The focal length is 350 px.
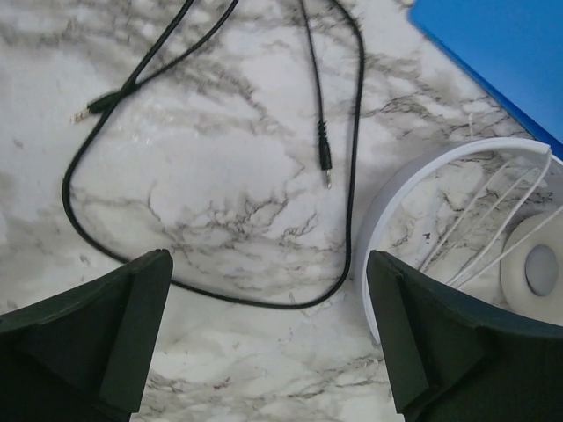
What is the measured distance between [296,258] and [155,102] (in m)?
0.15

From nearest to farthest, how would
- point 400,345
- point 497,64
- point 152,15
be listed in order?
point 400,345 → point 152,15 → point 497,64

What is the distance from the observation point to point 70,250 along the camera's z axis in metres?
0.23

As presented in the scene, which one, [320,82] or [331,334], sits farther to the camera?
[331,334]

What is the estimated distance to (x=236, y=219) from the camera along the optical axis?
0.812 feet

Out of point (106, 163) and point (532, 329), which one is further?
point (106, 163)

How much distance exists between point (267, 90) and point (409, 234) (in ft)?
0.51

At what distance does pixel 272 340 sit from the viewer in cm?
26.8

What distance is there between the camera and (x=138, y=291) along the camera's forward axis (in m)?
0.12

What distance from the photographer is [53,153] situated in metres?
0.22

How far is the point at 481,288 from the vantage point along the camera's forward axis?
0.978 ft

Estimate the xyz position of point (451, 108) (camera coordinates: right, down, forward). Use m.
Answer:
(0.130, -0.083, 0.266)

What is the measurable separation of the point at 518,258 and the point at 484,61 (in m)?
0.16

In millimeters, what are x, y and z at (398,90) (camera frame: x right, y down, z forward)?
(84, -92, 255)

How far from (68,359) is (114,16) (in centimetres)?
21.4

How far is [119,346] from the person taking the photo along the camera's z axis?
0.10 m

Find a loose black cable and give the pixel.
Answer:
(355,132)

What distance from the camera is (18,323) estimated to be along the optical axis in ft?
0.24
